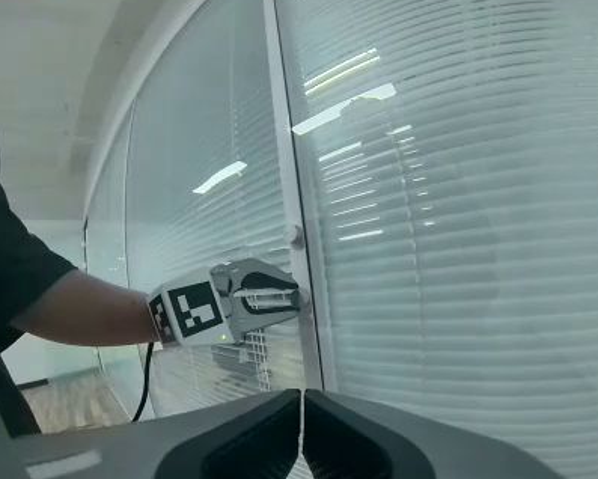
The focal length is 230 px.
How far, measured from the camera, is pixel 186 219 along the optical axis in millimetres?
605

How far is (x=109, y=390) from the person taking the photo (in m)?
1.357

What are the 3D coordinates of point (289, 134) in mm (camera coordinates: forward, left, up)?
(404, 17, 188)

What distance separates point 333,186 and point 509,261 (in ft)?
0.898

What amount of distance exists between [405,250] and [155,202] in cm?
79.6

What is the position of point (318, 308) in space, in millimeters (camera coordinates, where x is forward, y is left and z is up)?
(358, -32, -111)

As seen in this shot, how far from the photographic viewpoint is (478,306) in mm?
238

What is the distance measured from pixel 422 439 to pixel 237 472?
0.207 feet

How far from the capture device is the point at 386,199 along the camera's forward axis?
1.055 ft

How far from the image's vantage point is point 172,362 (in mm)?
623

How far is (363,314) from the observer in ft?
1.054

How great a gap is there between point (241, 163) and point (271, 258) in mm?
223

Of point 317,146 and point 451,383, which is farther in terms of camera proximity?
point 317,146

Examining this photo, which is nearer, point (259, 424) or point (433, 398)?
point (259, 424)

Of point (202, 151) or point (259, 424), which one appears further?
point (202, 151)

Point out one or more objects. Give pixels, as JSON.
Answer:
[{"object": "blinds", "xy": [533, 207]}]

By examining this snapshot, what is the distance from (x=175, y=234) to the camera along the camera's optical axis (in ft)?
2.093

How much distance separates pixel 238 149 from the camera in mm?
498
